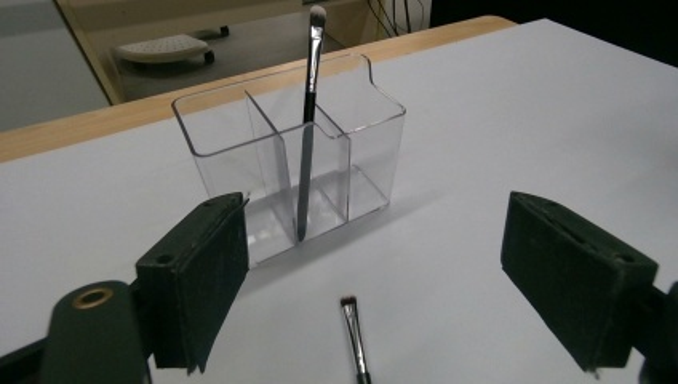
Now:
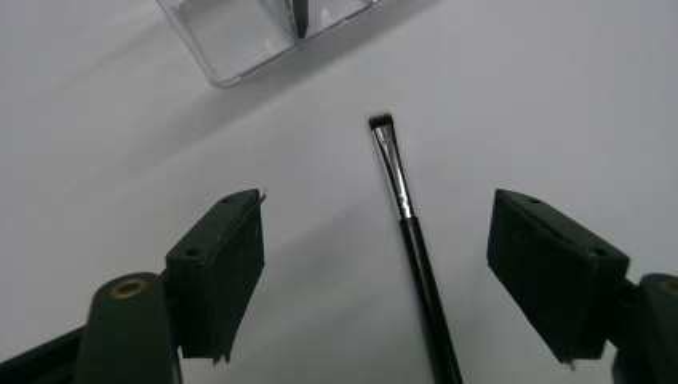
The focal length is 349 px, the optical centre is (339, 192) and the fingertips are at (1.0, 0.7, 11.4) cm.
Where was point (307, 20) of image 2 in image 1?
[305, 229]
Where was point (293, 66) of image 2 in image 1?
[292, 259]
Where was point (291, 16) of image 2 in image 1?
[295, 227]
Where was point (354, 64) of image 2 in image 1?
[333, 261]
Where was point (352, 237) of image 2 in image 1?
out of view
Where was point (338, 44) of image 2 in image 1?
[324, 246]
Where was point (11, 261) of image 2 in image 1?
out of view
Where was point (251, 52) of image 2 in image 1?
[267, 248]
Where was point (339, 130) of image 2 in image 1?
[319, 306]
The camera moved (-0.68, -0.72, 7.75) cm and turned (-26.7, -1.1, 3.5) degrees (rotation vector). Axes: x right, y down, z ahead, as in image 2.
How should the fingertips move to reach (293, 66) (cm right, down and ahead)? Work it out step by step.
In image 1: (292, 259)
Lens distortion: small
Without the rotation = (292, 259) rotated by (26.7, 1.1, -3.5) degrees = (297, 96)
Disparity in y = 96 - 66 = 30 px
Pixels from centre = 96 - 192 = -96 px
Depth = (focal length · move down - pixels from centre · move ahead) / disparity = (349 · (-0.72) - (-96) · 7.75) / 30 = (-251.28 - (-744)) / 30 = 492.72 / 30 = 16.4 cm
Right of the camera = (x - centre x) · depth / focal length = (293 - 339) · 16.4 / 349 = -2.2 cm
Down from the camera = (y - centre y) · depth / focal length = (66 - 192) · 16.4 / 349 = -5.9 cm
From the fingertips = (right, down, depth) - fingertips = (-2.2, -5.9, 16.4) - (1.0, 0.7, 11.4) = (-3.2, -6.6, 5.0) cm
Between the fingers? no
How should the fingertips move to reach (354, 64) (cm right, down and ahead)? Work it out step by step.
In image 1: (333, 261)
Lens distortion: small
Without the rotation = (333, 261) rotated by (26.7, 1.1, -3.5) degrees = (339, 95)
Disparity in y = 95 - 64 = 31 px
Pixels from centre = 95 - 192 = -97 px
Depth = (focal length · move down - pixels from centre · move ahead) / disparity = (349 · (-0.72) - (-97) · 7.75) / 31 = (-251.28 - (-751.75)) / 31 = 500.47 / 31 = 16.1 cm
Right of the camera = (x - centre x) · depth / focal length = (354 - 339) · 16.1 / 349 = 0.7 cm
Down from the camera = (y - centre y) · depth / focal length = (64 - 192) · 16.1 / 349 = -5.9 cm
From the fingertips = (right, down, depth) - fingertips = (0.7, -5.9, 16.1) - (1.0, 0.7, 11.4) = (-0.3, -6.6, 4.7) cm
Between the fingers? no
